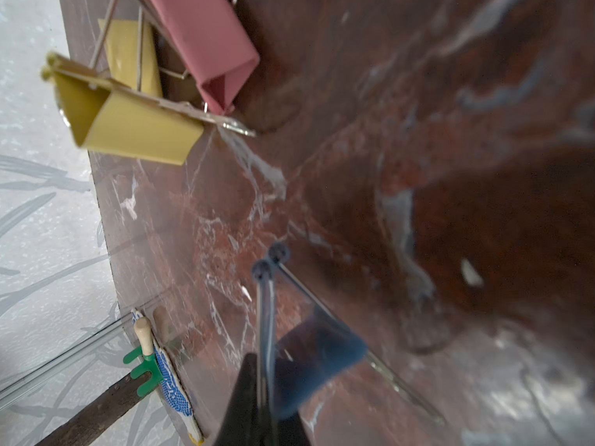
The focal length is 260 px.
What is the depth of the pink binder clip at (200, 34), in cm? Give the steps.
Actual size ~ 2.0 cm
Edge pixels: (176, 48), (236, 15)
Size in the image = sqrt((236 - 176)**2 + (48 - 15)**2) = 68 px
Distance = focal length * actual size / size in the image = 260 * 2.0 / 68 = 7.6 cm
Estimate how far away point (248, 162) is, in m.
0.104
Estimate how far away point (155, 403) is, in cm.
75.9
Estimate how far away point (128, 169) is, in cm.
21.5
